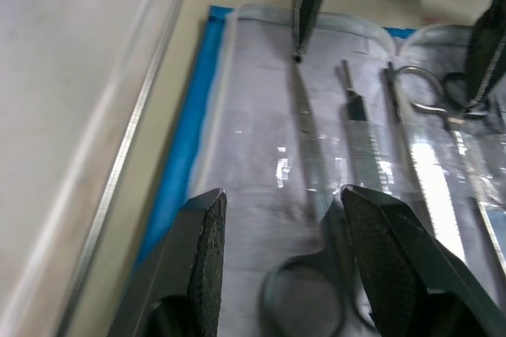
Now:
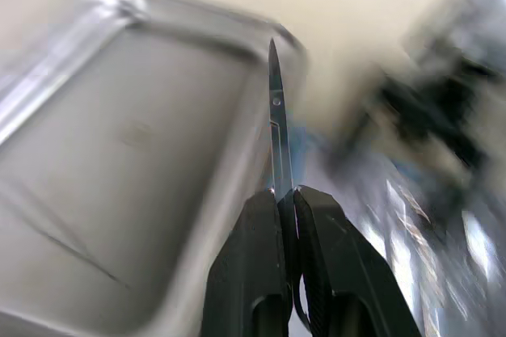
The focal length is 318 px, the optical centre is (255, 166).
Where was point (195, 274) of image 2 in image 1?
[63, 256]
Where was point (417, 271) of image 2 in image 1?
[455, 172]
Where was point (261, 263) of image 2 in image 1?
on the gripper
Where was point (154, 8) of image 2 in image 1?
out of view
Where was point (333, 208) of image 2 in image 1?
on the gripper
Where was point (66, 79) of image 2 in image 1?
out of view
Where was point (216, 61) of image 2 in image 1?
out of view
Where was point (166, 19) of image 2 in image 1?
out of view
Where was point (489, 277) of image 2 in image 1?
out of view
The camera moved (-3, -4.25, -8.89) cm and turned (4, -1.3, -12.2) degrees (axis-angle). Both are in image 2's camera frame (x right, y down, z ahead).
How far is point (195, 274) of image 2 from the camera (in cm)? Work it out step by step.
Same point in image 1: (63, 256)
Lens distortion: small
Without the rotation = (63, 256) rotated by (-4, 1.3, 12.2) degrees = (52, 236)
Shift in x = 52 − 195 = -143 px
Pixels from centre = 52 − 255 = -203 px
Depth = (focal length × move right − pixels from centre × move ahead) ÷ shift = (318 × (-3) − (-203) × (-8.89)) ÷ (-143) = (-954 − 1804.67) ÷ (-143) = -2758.67 ÷ (-143) = 19.3 cm
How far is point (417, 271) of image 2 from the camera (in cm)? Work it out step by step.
Same point in image 1: (455, 172)
Lens distortion: small
Without the rotation = (455, 172) rotated by (-4, 1.3, 12.2) degrees = (459, 238)
Shift in x = 459 − 417 = 42 px
Pixels from centre = 459 − 255 = 204 px
Depth = (focal length × move right − pixels from centre × move ahead) ÷ shift = (318 × (-3) − 204 × (-8.89)) ÷ 42 = (-954 − (-1813.56)) ÷ 42 = 859.56 ÷ 42 = 20.5 cm
